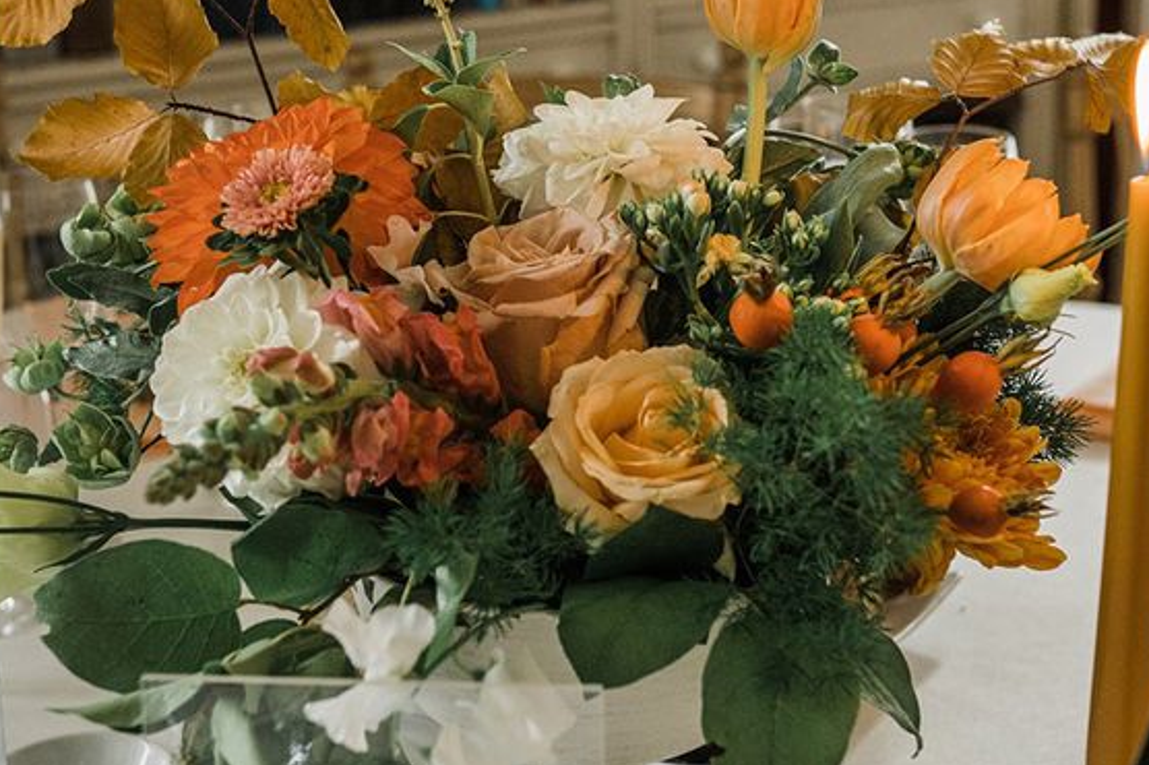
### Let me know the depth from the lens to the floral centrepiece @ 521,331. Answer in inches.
~42.6 inches

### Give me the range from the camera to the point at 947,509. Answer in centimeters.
~105.7 centimeters

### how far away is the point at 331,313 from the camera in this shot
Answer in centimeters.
~105.8 centimeters

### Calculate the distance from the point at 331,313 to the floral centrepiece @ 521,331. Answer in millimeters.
~68 millimeters

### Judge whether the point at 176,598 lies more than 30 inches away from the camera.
yes

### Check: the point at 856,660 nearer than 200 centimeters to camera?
yes

